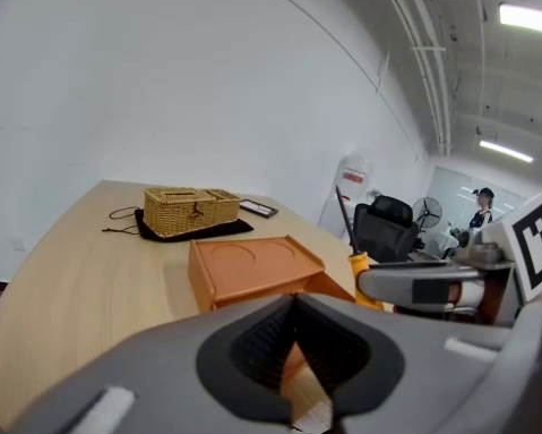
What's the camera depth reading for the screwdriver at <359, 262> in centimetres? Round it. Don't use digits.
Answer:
Fifteen centimetres.
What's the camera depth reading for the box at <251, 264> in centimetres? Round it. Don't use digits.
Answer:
Thirty-one centimetres.
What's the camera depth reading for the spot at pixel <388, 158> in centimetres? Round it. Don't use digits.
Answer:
One hundred ninety-nine centimetres.
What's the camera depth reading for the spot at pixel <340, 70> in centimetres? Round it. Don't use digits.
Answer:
One hundred six centimetres.
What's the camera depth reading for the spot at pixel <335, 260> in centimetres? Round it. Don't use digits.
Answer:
Fifty-five centimetres.
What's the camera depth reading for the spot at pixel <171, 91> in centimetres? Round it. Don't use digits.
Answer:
Sixty-five centimetres.
